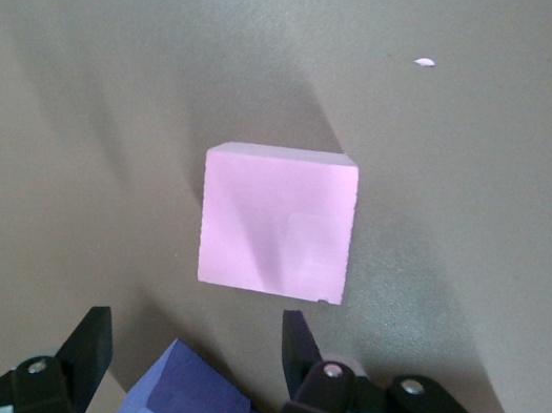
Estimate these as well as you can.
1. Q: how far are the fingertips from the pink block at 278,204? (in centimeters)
6.4 centimeters
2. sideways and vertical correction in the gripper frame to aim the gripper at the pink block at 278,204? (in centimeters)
3.4 centimeters to the right, 5.3 centimeters up
